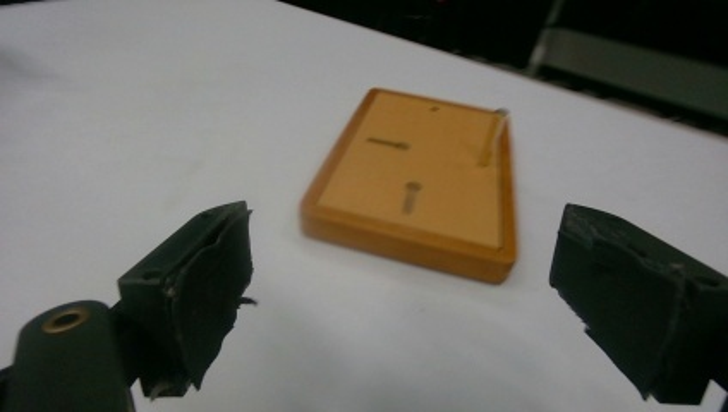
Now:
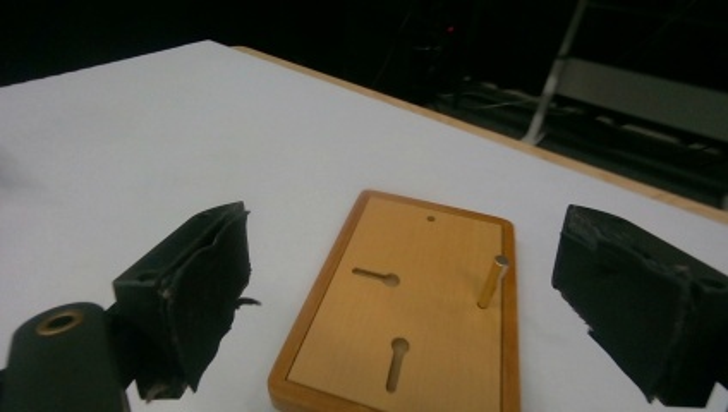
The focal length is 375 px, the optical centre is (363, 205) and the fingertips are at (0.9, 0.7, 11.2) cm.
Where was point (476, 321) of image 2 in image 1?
[477, 174]
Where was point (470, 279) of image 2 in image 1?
[471, 148]
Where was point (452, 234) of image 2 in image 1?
[454, 119]
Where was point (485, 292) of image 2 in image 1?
[483, 155]
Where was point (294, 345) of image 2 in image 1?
[320, 185]
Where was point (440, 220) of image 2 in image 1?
[443, 110]
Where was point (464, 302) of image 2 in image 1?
[466, 163]
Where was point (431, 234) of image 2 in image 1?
[435, 118]
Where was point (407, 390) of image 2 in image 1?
[421, 214]
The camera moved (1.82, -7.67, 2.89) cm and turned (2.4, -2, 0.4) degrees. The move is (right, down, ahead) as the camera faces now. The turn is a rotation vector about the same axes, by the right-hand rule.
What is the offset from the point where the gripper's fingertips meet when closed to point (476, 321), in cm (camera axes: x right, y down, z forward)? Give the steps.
Match in image 1: (477, 174)
Lens distortion: small
Without the rotation = (477, 174) rotated by (-2.4, 2, -0.4) degrees = (491, 189)
Parallax in y = 189 - 321 = -132 px
Pixels from centre = 189 - 205 = -16 px
Depth = (focal length · move down - pixels from centre · move ahead) / parallax = (375 · (-7.67) - (-16) · 2.89) / (-132) = (-2876.25 - (-46.24)) / (-132) = -2830.01 / (-132) = 21.4 cm
Right of the camera = (x - centre x) · depth / focal length = (476 - 363) · 21.4 / 375 = 6.4 cm
Down from the camera = (y - centre y) · depth / focal length = (321 - 205) · 21.4 / 375 = 6.6 cm
Offset = (right, down, depth) - fingertips = (6.4, 6.6, 21.4) - (0.9, 0.7, 11.2) = (5.5, 5.9, 10.2) cm
Is that point where the fingertips would close? no
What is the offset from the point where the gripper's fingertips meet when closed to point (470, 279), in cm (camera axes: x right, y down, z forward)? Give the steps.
Match in image 1: (471, 148)
Lens distortion: small
Without the rotation = (471, 148) rotated by (-2.4, 2, -0.4) degrees = (484, 163)
Parallax in y = 163 - 279 = -116 px
Pixels from centre = 163 - 205 = -42 px
Depth = (focal length · move down - pixels from centre · move ahead) / parallax = (375 · (-7.67) - (-42) · 2.89) / (-116) = (-2876.25 - (-121.38)) / (-116) = -2754.87 / (-116) = 23.7 cm
Right of the camera = (x - centre x) · depth / focal length = (470 - 363) · 23.7 / 375 = 6.8 cm
Down from the camera = (y - centre y) · depth / focal length = (279 - 205) · 23.7 / 375 = 4.7 cm
Offset = (right, down, depth) - fingertips = (6.8, 4.7, 23.7) - (0.9, 0.7, 11.2) = (5.9, 4.0, 12.5) cm
Is that point where the fingertips would close? no
